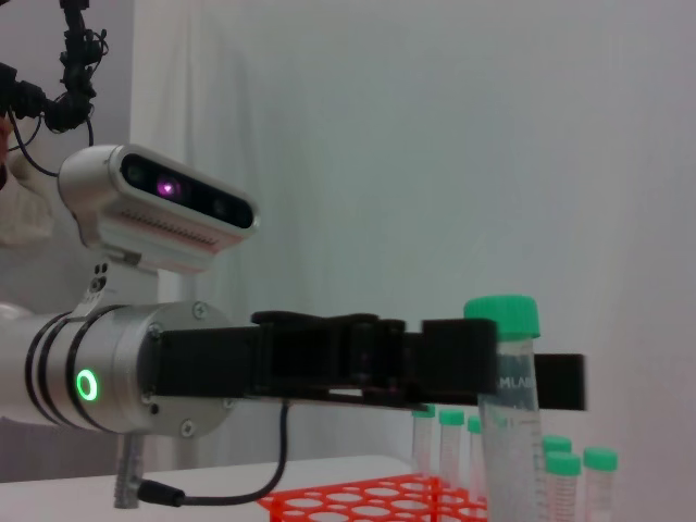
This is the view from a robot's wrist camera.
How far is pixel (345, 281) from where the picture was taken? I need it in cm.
~83.1 cm
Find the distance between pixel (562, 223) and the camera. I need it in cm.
~59.4 cm
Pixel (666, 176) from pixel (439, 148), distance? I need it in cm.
~25.3 cm
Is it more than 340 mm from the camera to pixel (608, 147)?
yep
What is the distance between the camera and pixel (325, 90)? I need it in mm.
~877 mm
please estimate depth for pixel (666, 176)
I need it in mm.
~523 mm
